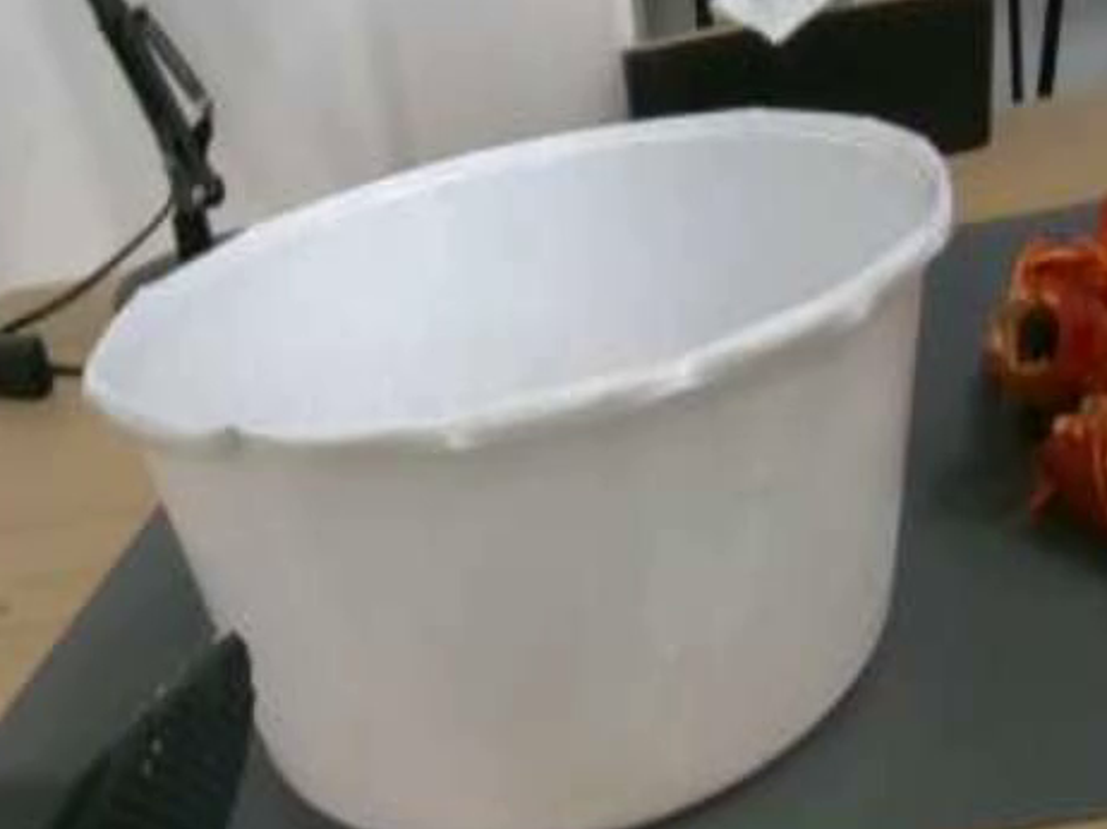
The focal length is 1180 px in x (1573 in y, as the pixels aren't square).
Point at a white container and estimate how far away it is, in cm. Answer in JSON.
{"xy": [528, 430], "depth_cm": 22.3}
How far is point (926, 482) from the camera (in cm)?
36.6
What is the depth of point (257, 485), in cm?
24.3
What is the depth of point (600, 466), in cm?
23.2
